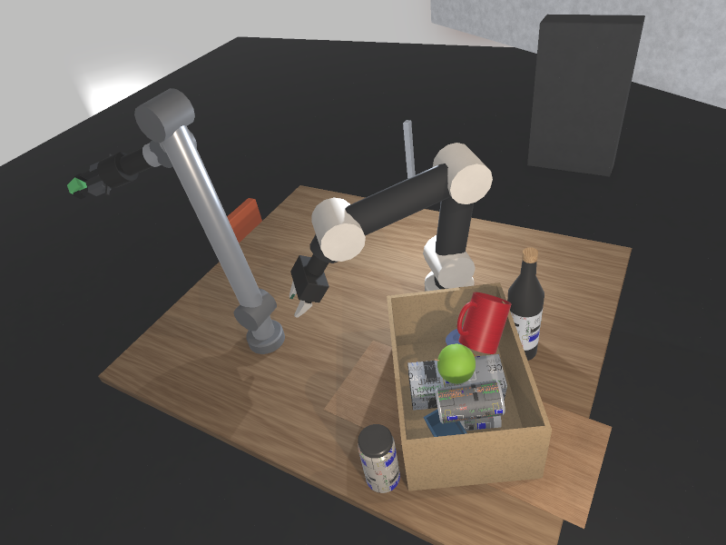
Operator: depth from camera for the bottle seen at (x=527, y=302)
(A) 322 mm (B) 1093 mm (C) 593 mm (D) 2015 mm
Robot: (B) 1093 mm
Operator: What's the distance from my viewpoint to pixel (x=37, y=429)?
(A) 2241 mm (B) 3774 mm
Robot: (A) 2241 mm
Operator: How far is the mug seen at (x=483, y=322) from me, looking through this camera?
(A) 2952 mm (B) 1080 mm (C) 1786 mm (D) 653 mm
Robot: (B) 1080 mm
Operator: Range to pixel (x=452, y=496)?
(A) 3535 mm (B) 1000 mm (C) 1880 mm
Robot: (B) 1000 mm
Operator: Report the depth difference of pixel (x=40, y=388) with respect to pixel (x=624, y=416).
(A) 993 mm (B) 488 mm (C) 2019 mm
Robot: (B) 488 mm
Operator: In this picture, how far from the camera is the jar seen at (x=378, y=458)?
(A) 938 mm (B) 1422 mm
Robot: (A) 938 mm
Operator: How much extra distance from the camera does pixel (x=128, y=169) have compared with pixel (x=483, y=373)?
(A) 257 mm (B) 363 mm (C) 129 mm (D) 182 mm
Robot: (D) 182 mm
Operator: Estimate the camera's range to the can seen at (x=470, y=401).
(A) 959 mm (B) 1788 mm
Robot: (A) 959 mm
